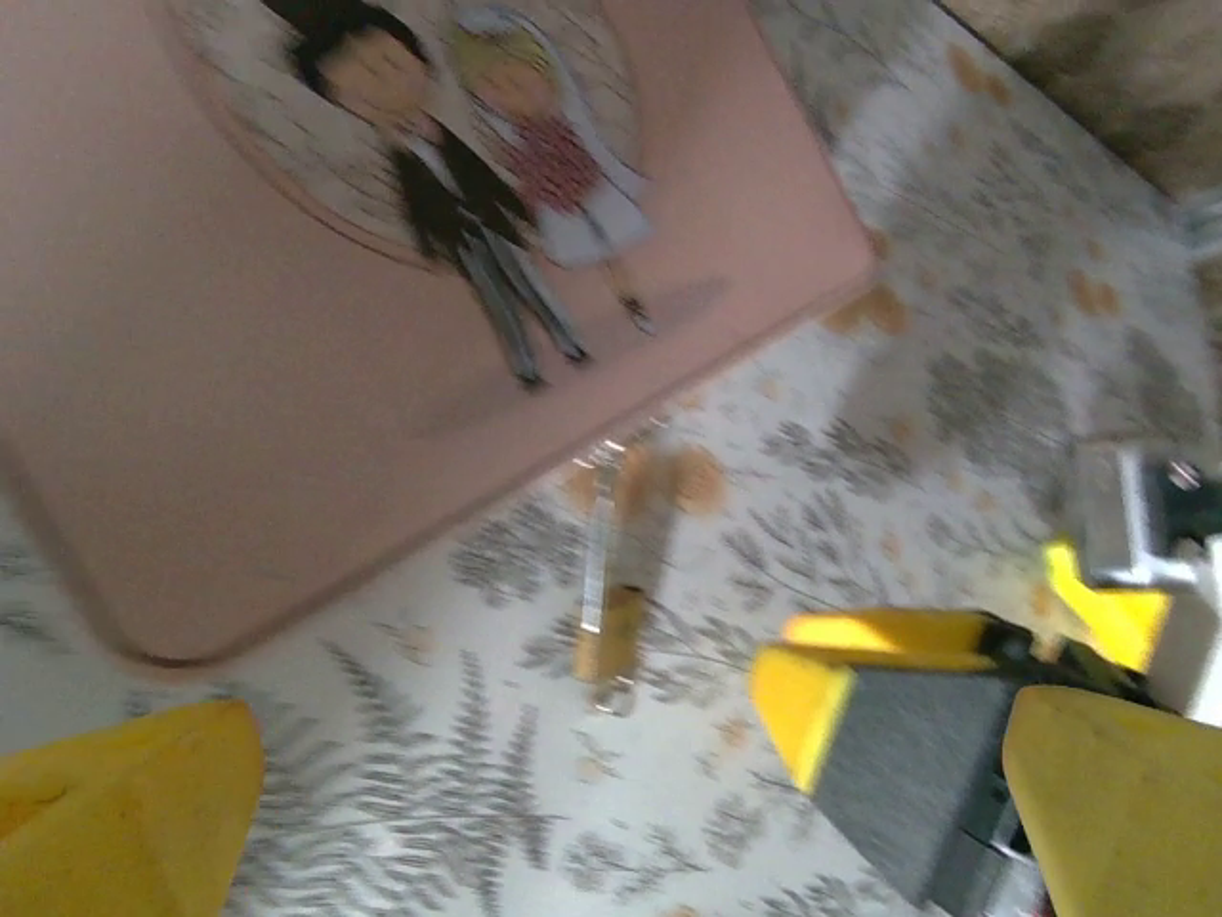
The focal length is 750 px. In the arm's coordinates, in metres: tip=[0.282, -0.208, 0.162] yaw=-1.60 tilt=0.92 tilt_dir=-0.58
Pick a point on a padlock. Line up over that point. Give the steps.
Padlock: at (615, 640)
Going straight down, the gripper lands at: (335, 709)
Gap right in the image ≈ 0.094 m
Gap up in the image ≈ 0.022 m
Image right, in the arm's axes = (cos(yaw), sin(yaw)) = (cos(-1.60), sin(-1.60)) = (-0.029, -1.000)
Image up, in the arm's axes = (-sin(yaw), cos(yaw)) = (1.000, -0.029)
Move = gap right × image right + gap up × image up = 0.094 × (-0.029, -1.000) + 0.022 × (1.000, -0.029) = (0.019, -0.095) m
New position = tip + move = (0.282, -0.208) + (0.019, -0.095) = (0.301, -0.303) m
Length of the move = √(0.019² + (-0.095)²) = 0.097 m
Lined up to begin with (within 0.02 m)? 0.097 ≥ 0.02, so no
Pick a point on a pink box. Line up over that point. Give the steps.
Pink box: at (289, 325)
Going straight down, the gripper lands at: (335, 709)
Gap right in the image ≈ -0.036 m
Gap up in the image ≈ 0.074 m
Image right, in the arm's axes = (cos(yaw), sin(yaw)) = (cos(-1.60), sin(-1.60)) = (-0.029, -1.000)
Image up, in the arm's axes = (-sin(yaw), cos(yaw)) = (1.000, -0.029)
Move = gap right × image right + gap up × image up = -0.036 × (-0.029, -1.000) + 0.074 × (1.000, -0.029) = (0.075, 0.034) m
New position = tip + move = (0.282, -0.208) + (0.075, 0.034) = (0.357, -0.174) m
Length of the move = √(0.075² + 0.034²) = 0.082 m
Lined up to begin with (within 0.02 m)? 0.082 ≥ 0.02, so no
